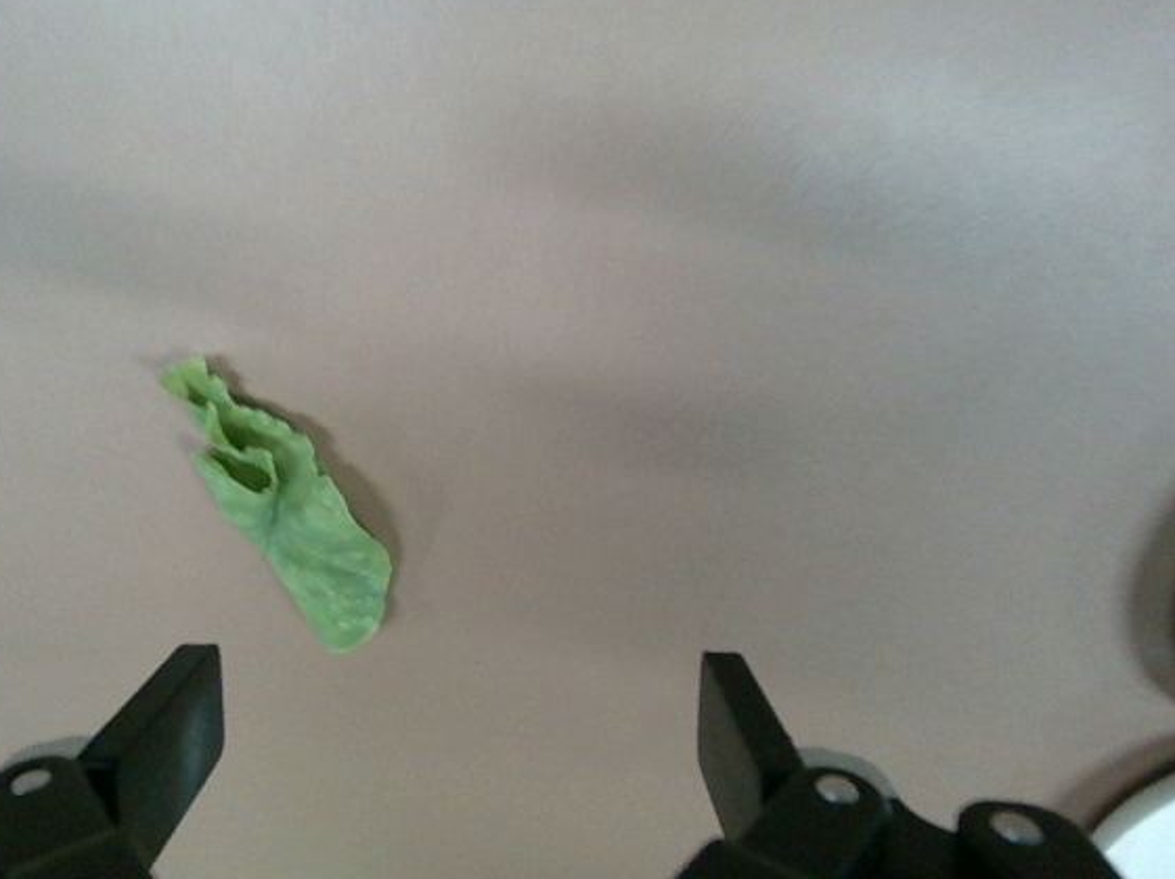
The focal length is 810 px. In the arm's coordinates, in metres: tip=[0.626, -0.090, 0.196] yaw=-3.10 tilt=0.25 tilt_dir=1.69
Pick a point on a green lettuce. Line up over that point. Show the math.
Green lettuce: pixel (262, 471)
Where the gripper would land: (478, 379)
Offset right in the image: about -0.098 m
Offset up in the image: about -0.040 m
Image right, in the arm's axes = (cos(yaw), sin(yaw)) = (cos(-3.10), sin(-3.10)) = (-0.999, -0.042)
Image up, in the arm's axes = (-sin(yaw), cos(yaw)) = (0.042, -0.999)
Move = offset right * image right + offset up * image up = -0.098 * (-0.999, -0.042) + (-0.040) * (0.042, -0.999) = (0.096, 0.044) m
Target = tip + move = (0.626, -0.090) + (0.096, 0.044) = (0.722, -0.046) m
Distance to move = sqrt(0.096^2 + 0.044^2) = 0.106 m
Already lined up (within 0.02 m)? 0.106 >= 0.02, so no
